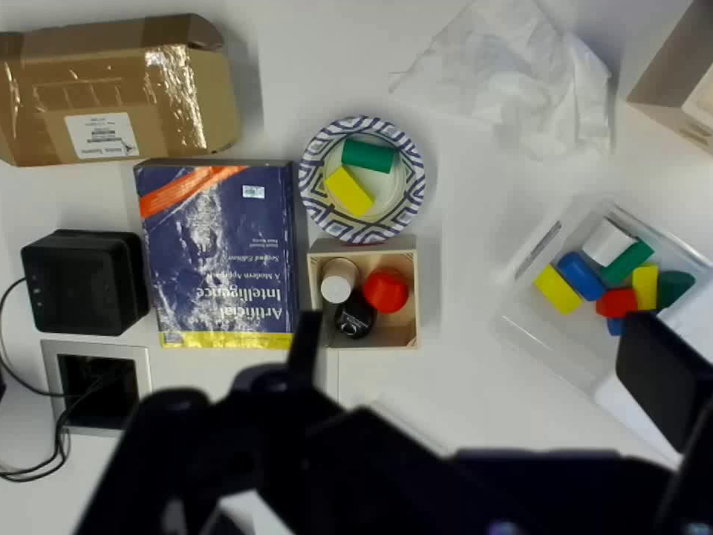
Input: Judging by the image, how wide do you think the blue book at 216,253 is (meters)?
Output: Approx. 0.196 m.
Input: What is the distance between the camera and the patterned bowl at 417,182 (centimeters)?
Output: Approx. 64.7 cm.
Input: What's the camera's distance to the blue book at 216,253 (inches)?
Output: Approx. 26.9 in.
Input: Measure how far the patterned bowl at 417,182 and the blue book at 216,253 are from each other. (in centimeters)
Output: Approx. 26.4 cm.
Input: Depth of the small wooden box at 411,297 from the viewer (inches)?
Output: Approx. 28.2 in.
